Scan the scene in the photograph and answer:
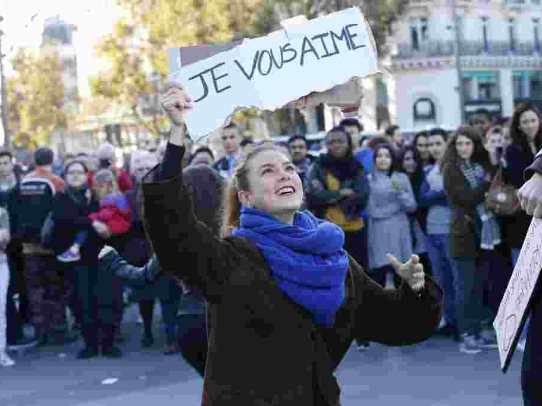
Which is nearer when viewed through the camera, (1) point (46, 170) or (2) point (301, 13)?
(1) point (46, 170)

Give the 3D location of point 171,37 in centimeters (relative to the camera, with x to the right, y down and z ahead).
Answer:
(-339, -565, 3482)

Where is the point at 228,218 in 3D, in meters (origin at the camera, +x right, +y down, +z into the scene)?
(-0.17, 0.06, 4.03)

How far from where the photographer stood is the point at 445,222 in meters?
10.1

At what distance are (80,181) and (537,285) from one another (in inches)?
313

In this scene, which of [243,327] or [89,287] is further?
[89,287]

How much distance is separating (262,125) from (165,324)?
4.03 metres

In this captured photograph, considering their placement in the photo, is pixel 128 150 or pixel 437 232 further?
pixel 128 150

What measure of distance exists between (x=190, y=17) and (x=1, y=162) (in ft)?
76.4

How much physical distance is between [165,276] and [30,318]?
2643 millimetres

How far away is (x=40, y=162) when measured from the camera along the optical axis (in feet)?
38.7

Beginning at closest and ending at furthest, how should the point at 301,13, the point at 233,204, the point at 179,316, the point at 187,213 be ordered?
the point at 187,213, the point at 233,204, the point at 179,316, the point at 301,13

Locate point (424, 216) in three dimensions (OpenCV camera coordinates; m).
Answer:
(1.60, 0.14, 10.58)

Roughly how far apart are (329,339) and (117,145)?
24972 millimetres

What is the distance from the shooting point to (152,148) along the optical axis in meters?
16.1

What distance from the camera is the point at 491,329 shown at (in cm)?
1016

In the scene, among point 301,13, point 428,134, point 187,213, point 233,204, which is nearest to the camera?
point 187,213

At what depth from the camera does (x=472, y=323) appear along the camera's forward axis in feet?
31.7

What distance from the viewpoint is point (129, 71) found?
36.2m

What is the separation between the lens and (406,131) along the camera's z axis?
26.0m

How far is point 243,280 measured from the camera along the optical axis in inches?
134

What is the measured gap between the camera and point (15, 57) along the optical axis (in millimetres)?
42286

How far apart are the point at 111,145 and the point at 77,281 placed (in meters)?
3.65
